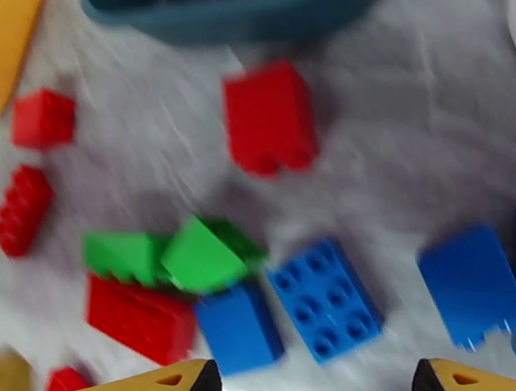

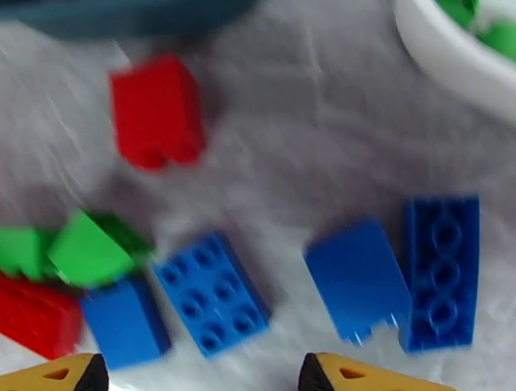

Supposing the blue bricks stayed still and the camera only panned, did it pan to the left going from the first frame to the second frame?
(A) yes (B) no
B
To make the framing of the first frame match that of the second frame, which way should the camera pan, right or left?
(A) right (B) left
A
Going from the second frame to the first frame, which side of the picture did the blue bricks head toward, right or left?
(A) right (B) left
A
